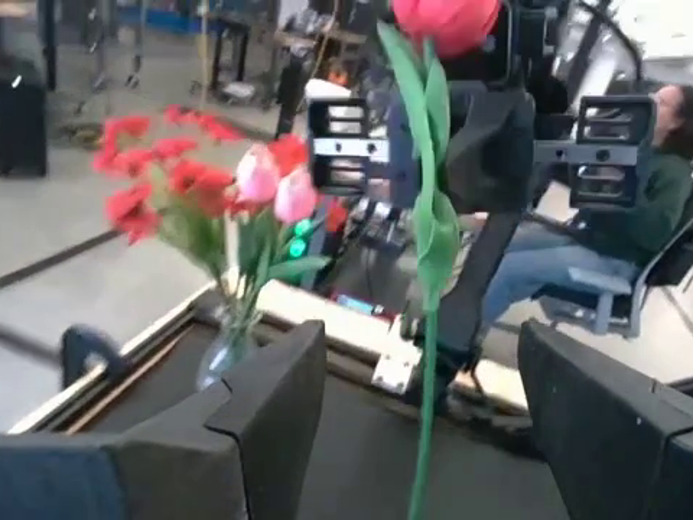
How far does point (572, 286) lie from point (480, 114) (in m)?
1.84

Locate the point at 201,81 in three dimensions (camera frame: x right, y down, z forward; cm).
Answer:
(-168.0, -207.7, 559.8)

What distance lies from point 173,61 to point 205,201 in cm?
614.7

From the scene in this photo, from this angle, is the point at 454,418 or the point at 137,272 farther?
the point at 137,272

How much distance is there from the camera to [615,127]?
220 millimetres

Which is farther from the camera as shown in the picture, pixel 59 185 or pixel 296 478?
pixel 59 185

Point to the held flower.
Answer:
(423, 244)

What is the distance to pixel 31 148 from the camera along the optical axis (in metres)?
2.93

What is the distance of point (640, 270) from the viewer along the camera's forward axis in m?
1.77

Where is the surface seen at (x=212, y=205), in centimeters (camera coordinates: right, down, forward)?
(-11.8, -4.8, 42.8)

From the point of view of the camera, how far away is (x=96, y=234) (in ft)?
8.51

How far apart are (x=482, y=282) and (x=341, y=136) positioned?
0.37 meters

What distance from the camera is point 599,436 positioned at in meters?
0.07

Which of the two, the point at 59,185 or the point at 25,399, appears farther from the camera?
the point at 59,185

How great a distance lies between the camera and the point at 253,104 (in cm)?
568.0

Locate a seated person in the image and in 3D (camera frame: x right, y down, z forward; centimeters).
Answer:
[667, 200], at (119.8, -22.4, 164.2)

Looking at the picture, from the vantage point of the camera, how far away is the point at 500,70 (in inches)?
9.51

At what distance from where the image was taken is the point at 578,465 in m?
0.08

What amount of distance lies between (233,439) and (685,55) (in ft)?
19.44
